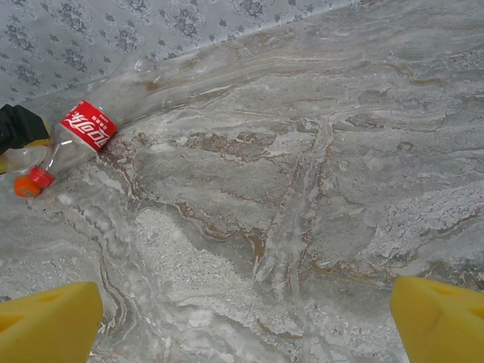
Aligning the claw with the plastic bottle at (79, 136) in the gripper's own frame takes 22.0 centimetres left and 4.1 centimetres down.
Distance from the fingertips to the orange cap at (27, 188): 42.8 centimetres.
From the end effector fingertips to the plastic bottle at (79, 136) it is 38.7 centimetres.
